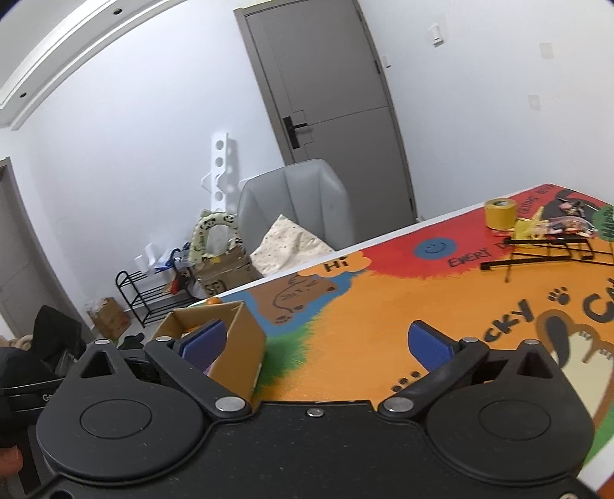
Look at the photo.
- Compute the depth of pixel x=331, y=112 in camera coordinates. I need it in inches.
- 72.4 inches
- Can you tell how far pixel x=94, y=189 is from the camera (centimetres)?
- 178.6 centimetres
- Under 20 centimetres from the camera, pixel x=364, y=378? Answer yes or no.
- no
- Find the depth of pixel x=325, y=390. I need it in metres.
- 0.349 metres
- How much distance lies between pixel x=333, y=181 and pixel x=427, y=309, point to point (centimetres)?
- 77.8 centimetres
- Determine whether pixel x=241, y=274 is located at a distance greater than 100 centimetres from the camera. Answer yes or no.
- yes
